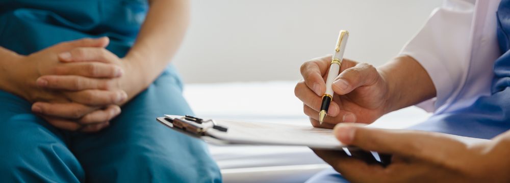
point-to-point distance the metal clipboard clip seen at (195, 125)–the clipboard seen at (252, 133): 0.07 metres.
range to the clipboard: 0.93 metres.
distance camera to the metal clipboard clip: 0.93 metres.
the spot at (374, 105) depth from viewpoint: 1.27 metres.
